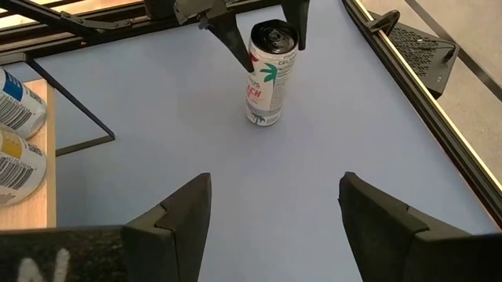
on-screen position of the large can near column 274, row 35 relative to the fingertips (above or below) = Above.
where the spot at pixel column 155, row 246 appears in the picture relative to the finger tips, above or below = Below.
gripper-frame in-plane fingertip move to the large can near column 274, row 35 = 1.3 cm right / 6.9 cm up.
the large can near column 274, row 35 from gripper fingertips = 23.3 cm.
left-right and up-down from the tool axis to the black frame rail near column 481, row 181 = 32.0 cm right / 12.6 cm down.
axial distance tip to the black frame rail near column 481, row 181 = 22.8 cm.
